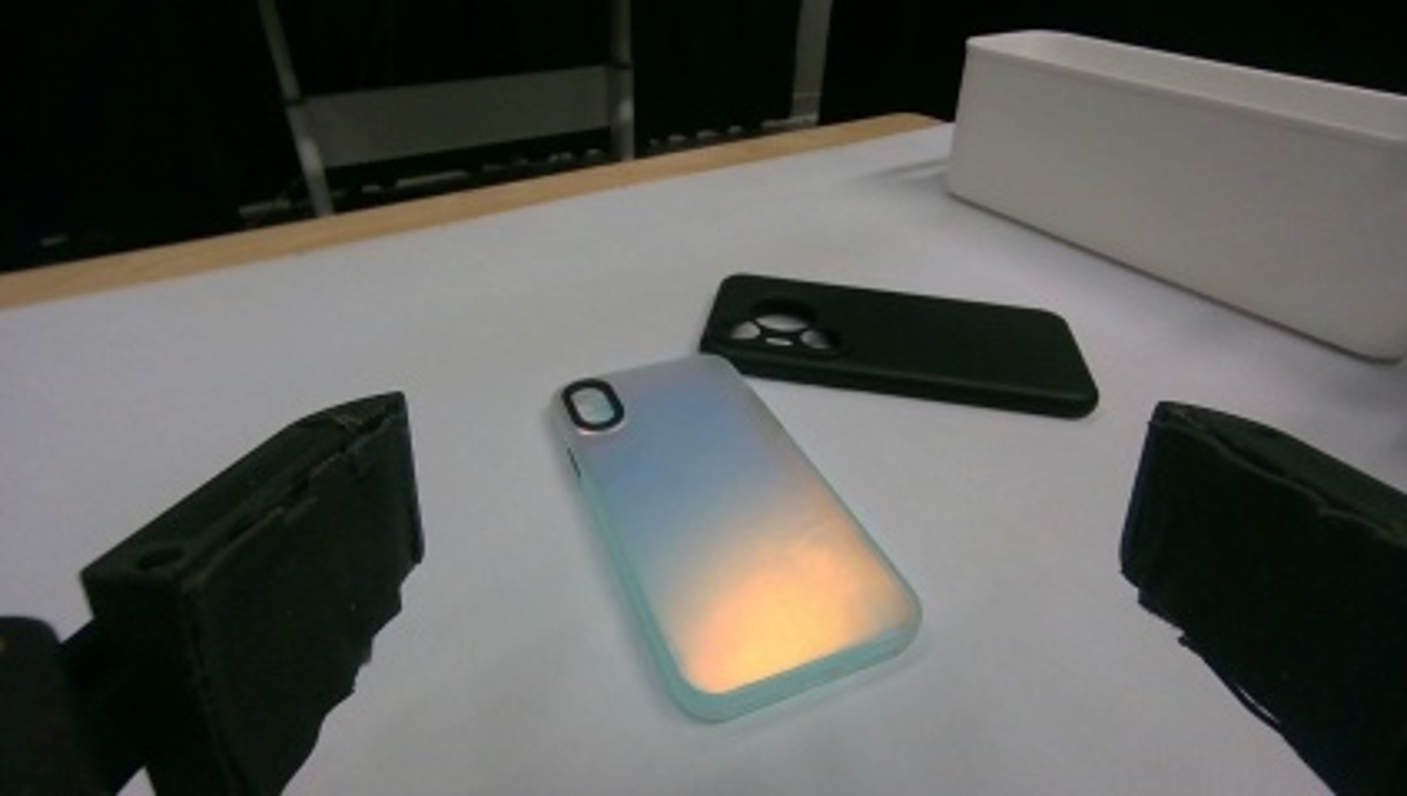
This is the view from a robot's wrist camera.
farther item, the long white tray at pixel [1189, 157] vs the black phone case at pixel [904, 343]: The long white tray
spatial distance the iridescent phone case at pixel [731, 532] to the black phone case at pixel [904, 343]: 13.1cm
the iridescent phone case at pixel [731, 532] grip opening: 7.9cm
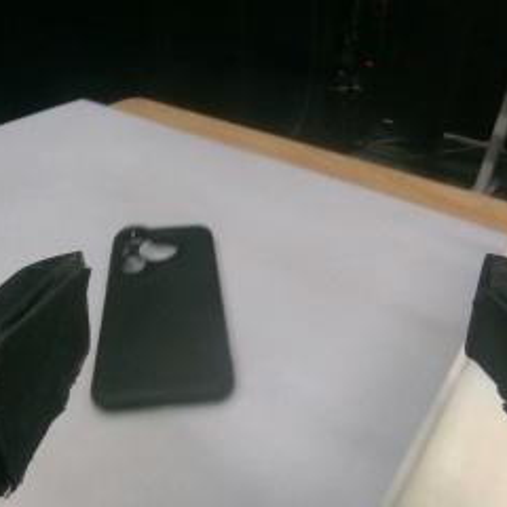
the black case at pixel [163, 311] grip opening: 7.7cm
